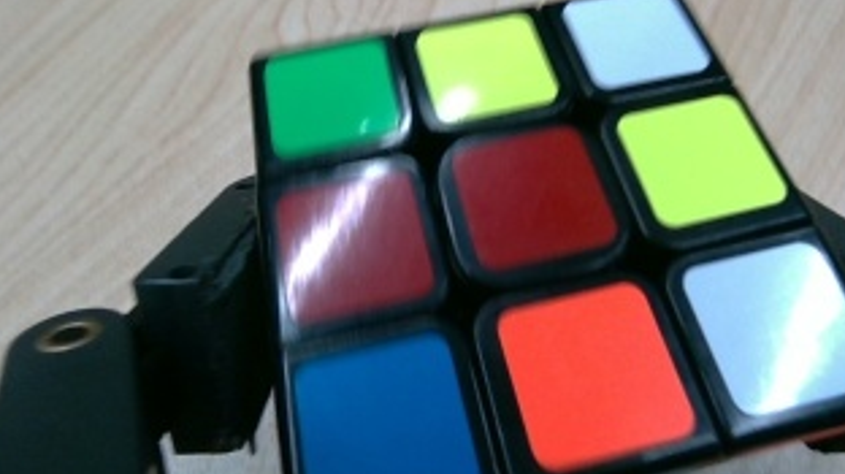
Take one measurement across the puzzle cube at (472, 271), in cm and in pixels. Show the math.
Real size ≈ 6.4 cm
Edges: (271, 309), (807, 210)
Size in pixels = √((807 − 271)² + (309 − 210)²) = 545 px
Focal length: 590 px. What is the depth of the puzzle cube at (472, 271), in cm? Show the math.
Depth = focal length × real size / size in pixels = 590 × 6.4 / 545 = 6.9 cm
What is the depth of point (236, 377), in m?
0.07
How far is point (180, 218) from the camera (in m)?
0.13
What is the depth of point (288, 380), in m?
0.06
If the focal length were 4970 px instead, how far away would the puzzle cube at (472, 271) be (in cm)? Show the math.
Depth = focal length × real size / size in pixels = 4970 × 6.4 / 545 = 58.4 cm
